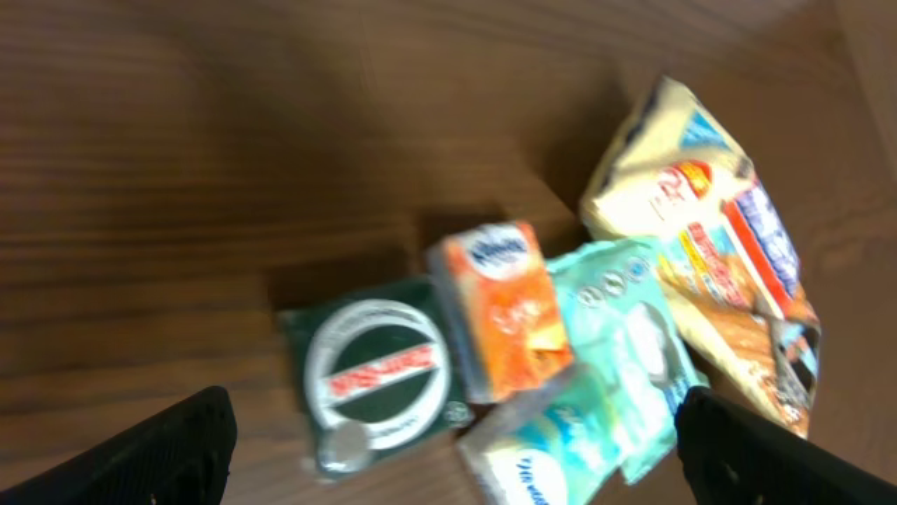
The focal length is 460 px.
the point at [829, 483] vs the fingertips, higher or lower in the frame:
Lower.
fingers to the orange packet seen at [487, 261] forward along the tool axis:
10.6 cm.
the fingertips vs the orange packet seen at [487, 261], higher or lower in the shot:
Lower.
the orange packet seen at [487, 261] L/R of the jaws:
Right.
